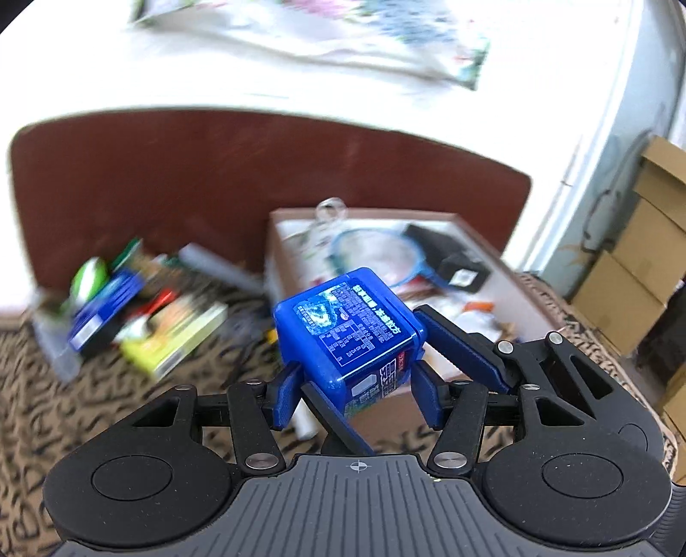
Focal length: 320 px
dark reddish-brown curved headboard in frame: Yes.
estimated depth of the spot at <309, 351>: 124 mm.
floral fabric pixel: <335, 38>
